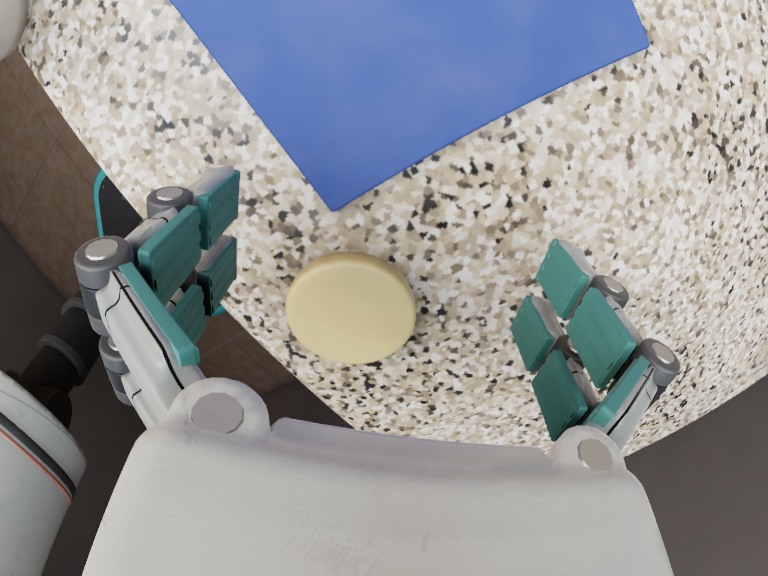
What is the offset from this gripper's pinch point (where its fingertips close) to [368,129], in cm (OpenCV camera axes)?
(-0.9, -5.7, 1.1)

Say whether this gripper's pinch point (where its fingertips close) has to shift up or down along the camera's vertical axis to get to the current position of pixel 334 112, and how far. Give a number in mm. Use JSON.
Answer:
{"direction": "up", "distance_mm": 64}

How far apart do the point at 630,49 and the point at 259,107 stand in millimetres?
173

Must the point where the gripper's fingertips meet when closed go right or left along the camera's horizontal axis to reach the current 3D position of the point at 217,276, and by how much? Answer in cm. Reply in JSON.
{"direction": "left", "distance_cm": 6.1}

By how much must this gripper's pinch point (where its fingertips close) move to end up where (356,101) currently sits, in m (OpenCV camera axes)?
(-0.014, -0.067, 0.004)

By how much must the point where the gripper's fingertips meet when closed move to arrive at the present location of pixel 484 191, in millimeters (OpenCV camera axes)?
(46, -34, 31)

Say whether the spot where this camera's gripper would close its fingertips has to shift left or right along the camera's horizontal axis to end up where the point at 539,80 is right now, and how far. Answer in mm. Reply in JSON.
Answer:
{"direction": "right", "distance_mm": 66}

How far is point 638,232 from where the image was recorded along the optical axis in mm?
188

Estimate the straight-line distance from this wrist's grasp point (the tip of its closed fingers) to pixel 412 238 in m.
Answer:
0.049

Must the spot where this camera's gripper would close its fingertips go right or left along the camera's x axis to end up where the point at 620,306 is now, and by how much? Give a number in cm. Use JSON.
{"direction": "right", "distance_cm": 7.6}

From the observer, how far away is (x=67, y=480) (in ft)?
1.311

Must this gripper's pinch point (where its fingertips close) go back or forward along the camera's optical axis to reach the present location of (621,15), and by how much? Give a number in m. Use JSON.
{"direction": "back", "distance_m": 0.027}

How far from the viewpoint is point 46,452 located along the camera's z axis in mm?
369

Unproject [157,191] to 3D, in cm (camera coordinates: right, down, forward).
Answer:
(-6.8, -2.9, 10.1)

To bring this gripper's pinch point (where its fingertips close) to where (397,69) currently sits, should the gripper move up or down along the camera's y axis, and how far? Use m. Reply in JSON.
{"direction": "up", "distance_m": 0.079}

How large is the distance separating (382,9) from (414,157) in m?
0.068

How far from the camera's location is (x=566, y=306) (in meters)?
0.127

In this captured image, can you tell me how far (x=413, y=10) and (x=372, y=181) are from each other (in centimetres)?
8.0

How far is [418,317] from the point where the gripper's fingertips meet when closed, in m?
0.082

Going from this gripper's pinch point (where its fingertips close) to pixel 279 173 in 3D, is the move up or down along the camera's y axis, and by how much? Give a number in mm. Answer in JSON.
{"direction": "up", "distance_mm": 42}
